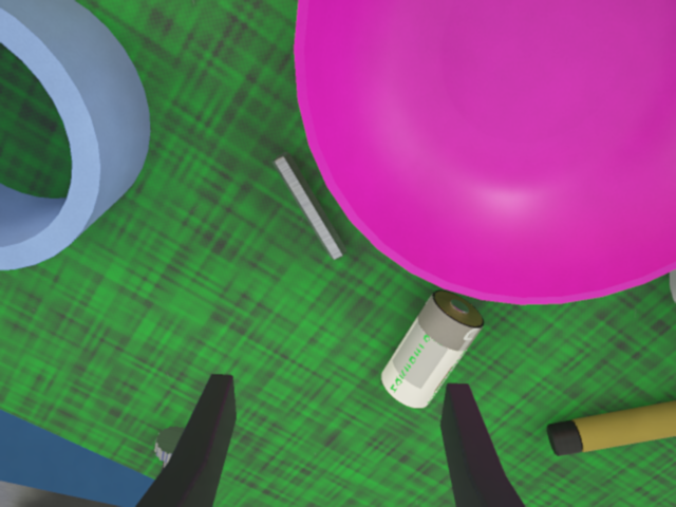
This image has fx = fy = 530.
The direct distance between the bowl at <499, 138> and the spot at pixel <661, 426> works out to 170 mm.
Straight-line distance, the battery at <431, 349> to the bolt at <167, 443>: 148 mm.
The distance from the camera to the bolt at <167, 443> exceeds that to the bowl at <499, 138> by 66 mm.
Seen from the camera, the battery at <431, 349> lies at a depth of 229 mm.
